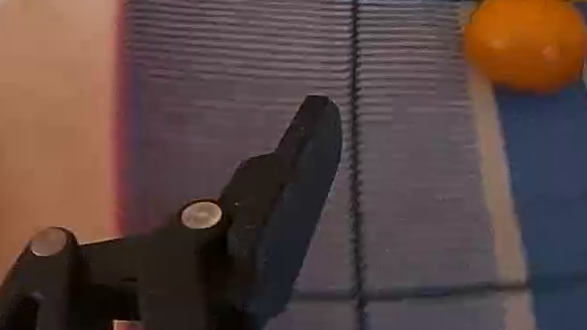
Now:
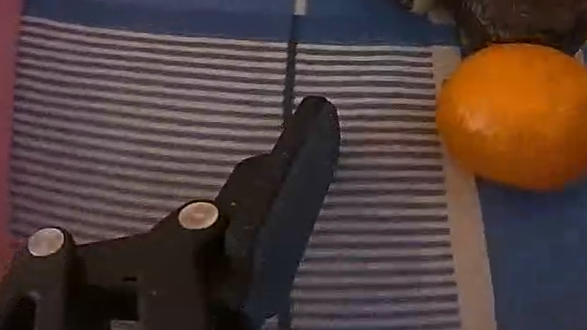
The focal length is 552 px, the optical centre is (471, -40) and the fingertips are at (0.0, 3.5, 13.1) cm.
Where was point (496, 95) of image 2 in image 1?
[505, 23]
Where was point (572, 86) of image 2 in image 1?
[561, 19]
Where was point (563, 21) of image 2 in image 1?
out of view
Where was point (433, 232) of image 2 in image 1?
[461, 124]
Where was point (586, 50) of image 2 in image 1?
[574, 3]
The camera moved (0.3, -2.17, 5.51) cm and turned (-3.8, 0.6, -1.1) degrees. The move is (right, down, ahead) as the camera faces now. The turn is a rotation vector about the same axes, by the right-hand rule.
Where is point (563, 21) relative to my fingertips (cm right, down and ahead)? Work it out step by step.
Same point in image 1: out of view, so can't triangulate
Depth by eye: about 14.1 cm
Right of the camera = (x - centre x) * depth / focal length = (563 - 471) * 14.1 / 552 = 2.4 cm
Down from the camera = (y - centre y) * depth / focal length = (21 - (-40)) * 14.1 / 552 = 1.6 cm
Offset = (right, down, depth) - fingertips = (2.4, 1.6, 14.1) - (0.0, 3.5, 13.1) = (2.4, -1.9, 1.0) cm
Would the fingertips close on that exact spot? maybe
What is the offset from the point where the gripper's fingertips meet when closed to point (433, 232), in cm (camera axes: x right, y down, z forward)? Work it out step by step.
Same point in image 1: (461, 124)
Lens distortion: too large to triangulate
Depth by eye: about 11.4 cm
Right of the camera: about -0.9 cm
Down from the camera: about 6.2 cm
Offset = (right, down, depth) - fingertips = (-0.9, 6.2, 11.4) - (0.0, 3.5, 13.1) = (-0.9, 2.7, -1.7) cm
Would the fingertips close on that exact spot? no
